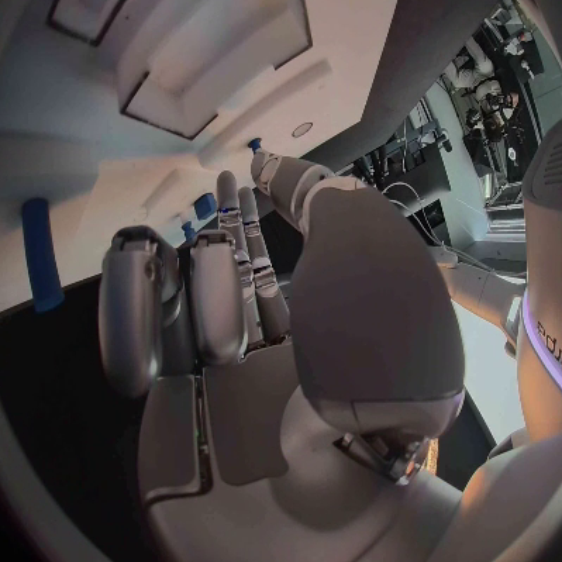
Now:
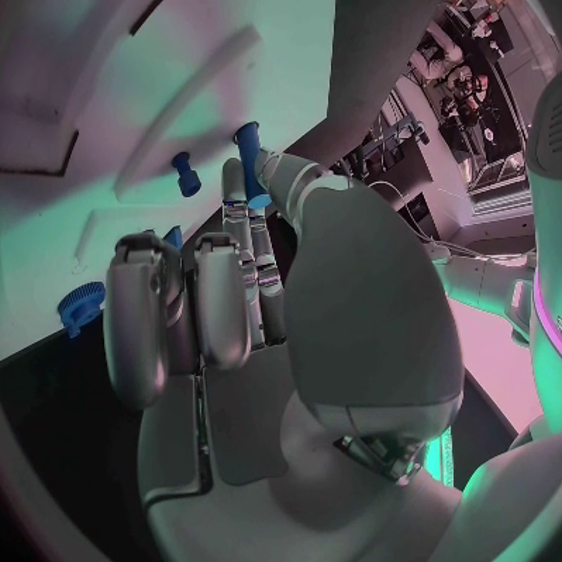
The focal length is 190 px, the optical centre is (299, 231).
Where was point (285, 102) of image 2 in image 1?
[333, 108]
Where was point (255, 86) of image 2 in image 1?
[318, 98]
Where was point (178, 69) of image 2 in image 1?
[274, 81]
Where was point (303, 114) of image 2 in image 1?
[344, 118]
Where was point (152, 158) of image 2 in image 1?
[237, 138]
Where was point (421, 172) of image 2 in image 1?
[441, 179]
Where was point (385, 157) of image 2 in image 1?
[406, 158]
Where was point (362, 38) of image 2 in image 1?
[399, 65]
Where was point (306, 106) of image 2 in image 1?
[347, 112]
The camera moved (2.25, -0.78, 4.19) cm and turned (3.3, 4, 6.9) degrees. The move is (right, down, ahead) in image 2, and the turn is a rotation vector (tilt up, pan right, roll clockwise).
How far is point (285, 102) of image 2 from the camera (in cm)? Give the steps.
Match in image 1: (333, 108)
Lens distortion: too large to triangulate
Estimated depth: about 14.1 cm
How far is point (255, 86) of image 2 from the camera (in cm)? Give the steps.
Match in image 1: (318, 98)
Lens distortion: too large to triangulate
Estimated depth: about 10.2 cm
